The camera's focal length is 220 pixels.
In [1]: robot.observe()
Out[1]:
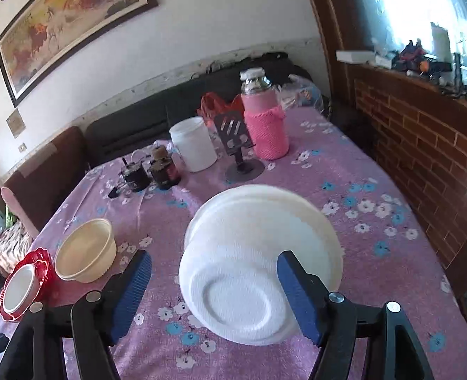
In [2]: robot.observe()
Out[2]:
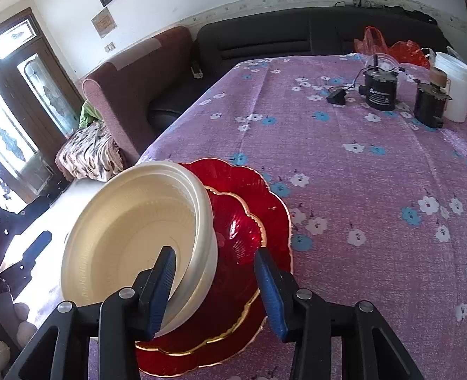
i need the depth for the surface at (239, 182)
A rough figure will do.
200mm
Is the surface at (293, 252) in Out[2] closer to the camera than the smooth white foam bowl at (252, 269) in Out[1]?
no
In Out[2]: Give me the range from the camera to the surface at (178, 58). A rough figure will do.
1354mm
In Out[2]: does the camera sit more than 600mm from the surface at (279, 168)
no
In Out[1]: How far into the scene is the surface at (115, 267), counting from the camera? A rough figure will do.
307mm
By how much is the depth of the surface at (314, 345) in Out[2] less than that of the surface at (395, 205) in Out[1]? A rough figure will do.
204mm
